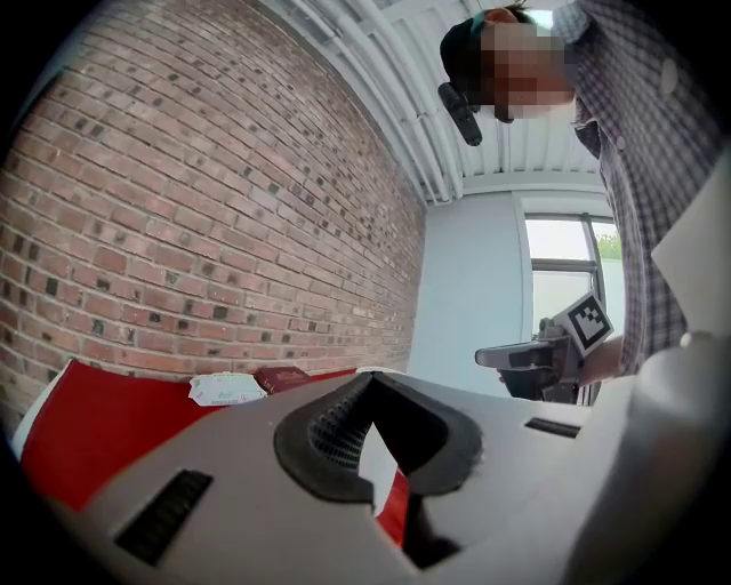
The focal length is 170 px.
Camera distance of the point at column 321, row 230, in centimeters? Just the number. 74.3
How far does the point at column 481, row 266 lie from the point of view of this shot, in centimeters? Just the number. 154.6
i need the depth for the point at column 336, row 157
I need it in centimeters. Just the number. 76.5
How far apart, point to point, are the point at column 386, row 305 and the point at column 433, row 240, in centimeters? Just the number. 111.5
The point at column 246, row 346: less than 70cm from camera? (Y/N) Y.
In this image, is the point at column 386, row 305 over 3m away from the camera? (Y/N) N.
